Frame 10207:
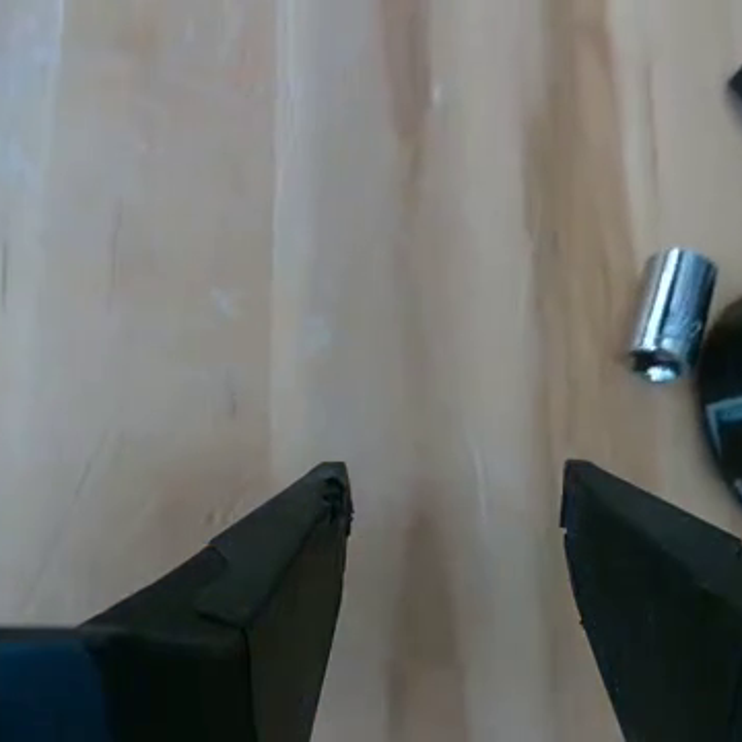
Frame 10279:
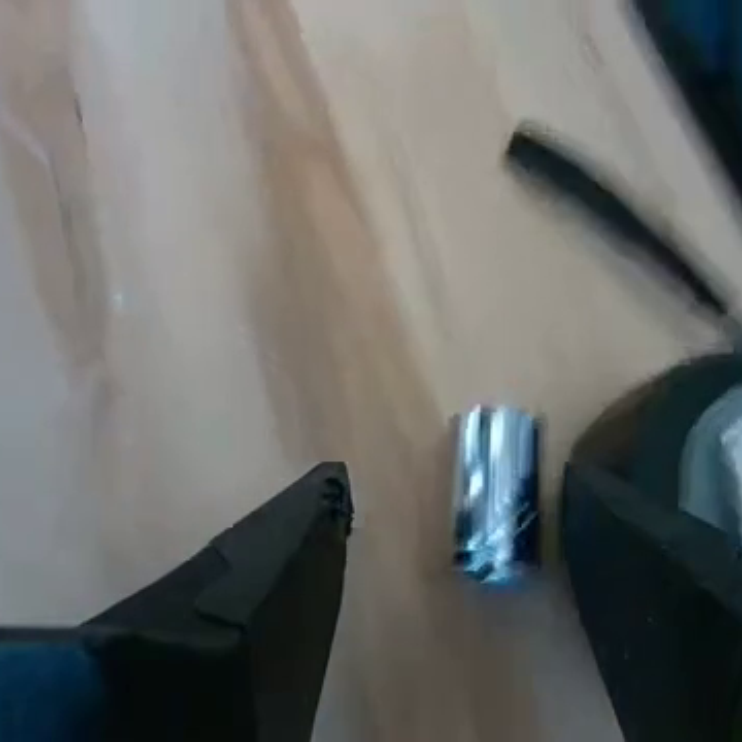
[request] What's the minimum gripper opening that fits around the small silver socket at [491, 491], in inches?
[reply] Just about 0.6 inches.
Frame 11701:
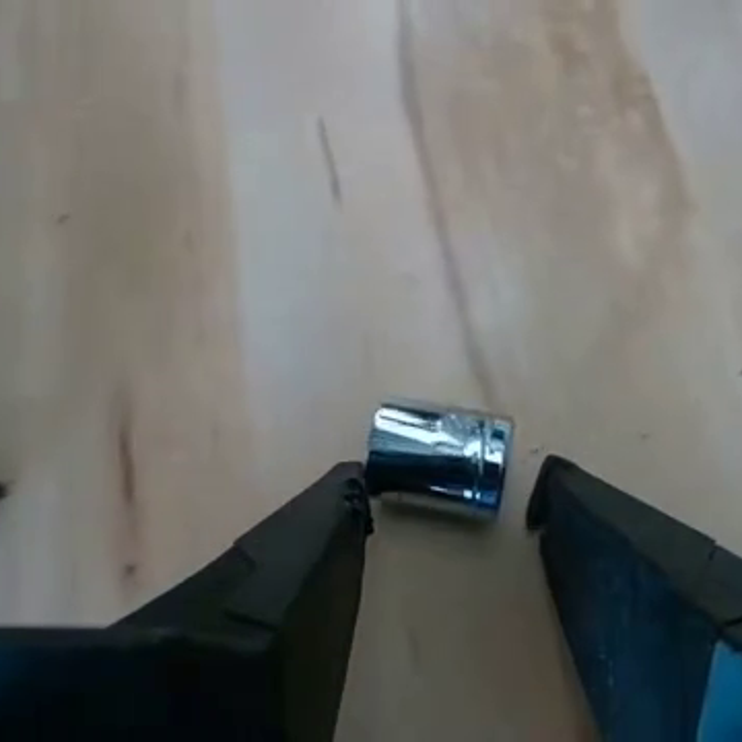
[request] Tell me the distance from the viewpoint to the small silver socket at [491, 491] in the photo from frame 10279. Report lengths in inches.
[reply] 4.4 inches.
